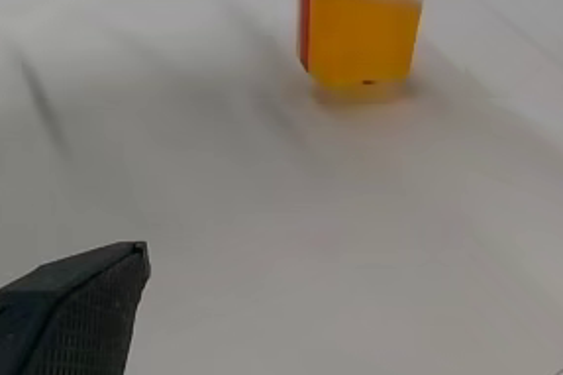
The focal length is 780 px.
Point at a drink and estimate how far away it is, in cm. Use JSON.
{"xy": [363, 24], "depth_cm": 39.3}
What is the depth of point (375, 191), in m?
0.352
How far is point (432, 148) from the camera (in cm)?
38.2
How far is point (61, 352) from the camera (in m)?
0.073
